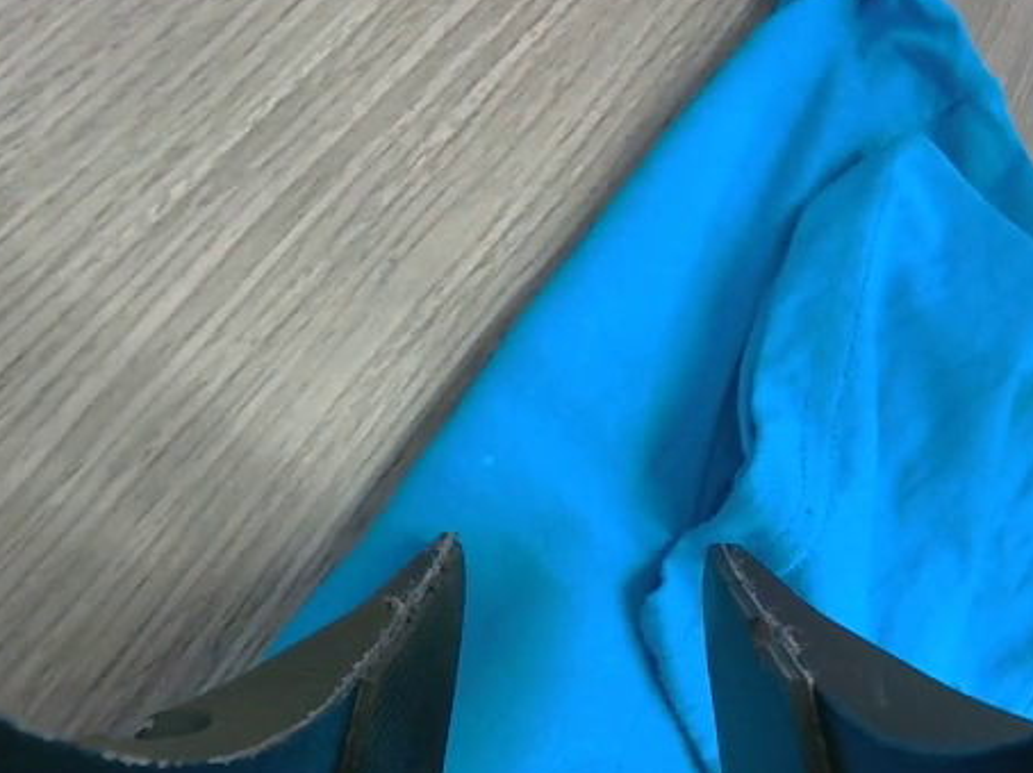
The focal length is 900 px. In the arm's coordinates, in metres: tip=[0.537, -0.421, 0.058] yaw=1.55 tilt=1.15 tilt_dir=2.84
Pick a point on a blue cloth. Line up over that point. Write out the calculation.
Blue cloth: at (806, 351)
Where the gripper would land: (521, 563)
Gap right in the picture ≈ 0.055 m
Gap up in the picture ≈ 0.045 m
Picture right, in the arm's axes = (cos(yaw), sin(yaw)) = (cos(1.55), sin(1.55)) = (0.021, 1.000)
Picture up, in the arm's axes = (-sin(yaw), cos(yaw)) = (-1.000, 0.021)
Move = gap right × picture right + gap up × picture up = 0.055 × (0.021, 1.000) + 0.045 × (-1.000, 0.021) = (-0.044, 0.056) m
New position = tip + move = (0.537, -0.421) + (-0.044, 0.056) = (0.493, -0.365) m
Distance to move = √((-0.044)² + 0.056²) = 0.071 m
Lined up before moving (within 0.02 m)? 0.071 ≥ 0.02, so no
